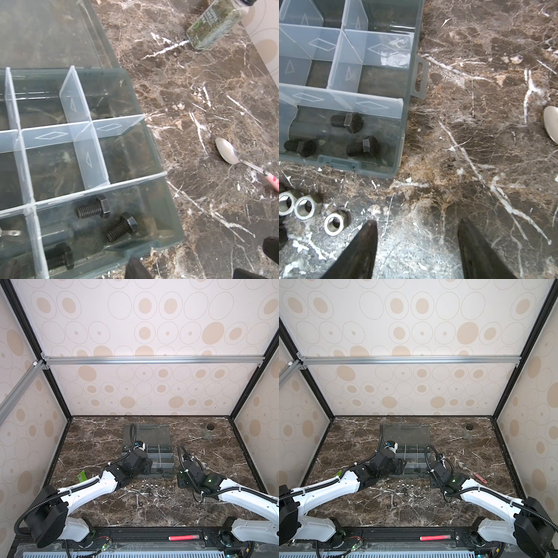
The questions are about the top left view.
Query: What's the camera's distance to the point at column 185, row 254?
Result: The point at column 185, row 254 appears at a camera distance of 29.7cm.
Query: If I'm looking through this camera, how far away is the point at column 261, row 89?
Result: Measured from the camera, the point at column 261, row 89 is 55.4cm away.
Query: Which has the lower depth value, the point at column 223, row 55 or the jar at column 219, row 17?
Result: Between the point at column 223, row 55 and the jar at column 219, row 17, the one that comes first in depth is the jar at column 219, row 17.
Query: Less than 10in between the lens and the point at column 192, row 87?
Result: no
